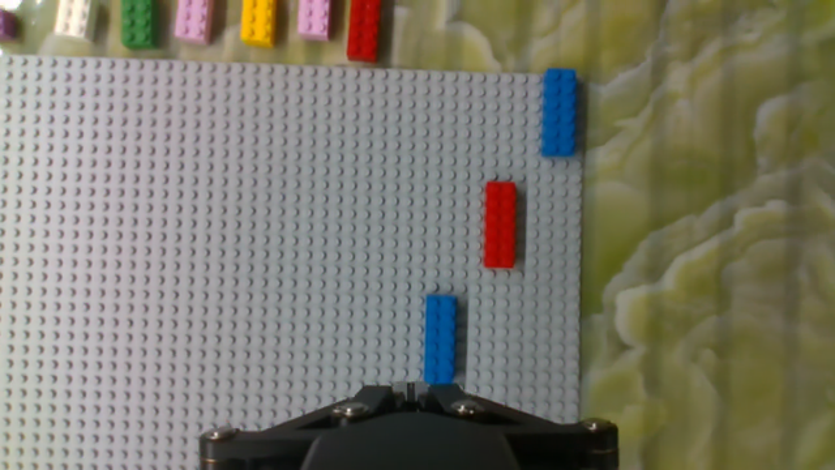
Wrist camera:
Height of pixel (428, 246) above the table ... 0 mm
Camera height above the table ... 331 mm
